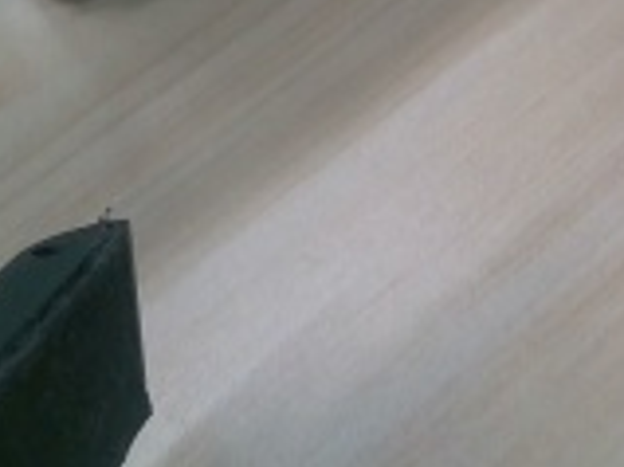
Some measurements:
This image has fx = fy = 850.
distance camera the surface at (308, 374)
(in inches)
=> 5.4
distance camera the surface at (410, 111)
(in inches)
=> 6.4
distance camera the surface at (84, 449)
(in inches)
=> 3.3
distance camera the surface at (410, 260)
(in inches)
=> 5.8
distance camera the surface at (9, 17)
(in inches)
=> 6.6
